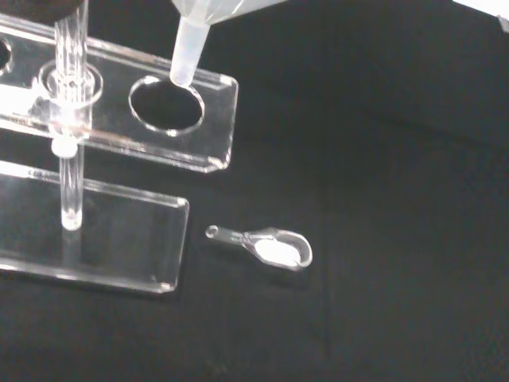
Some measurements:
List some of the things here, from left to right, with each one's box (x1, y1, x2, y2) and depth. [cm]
clear acrylic rack: [0, 0, 238, 294]; 28.4 cm
clear plastic spoon: [205, 225, 313, 271]; 48.2 cm

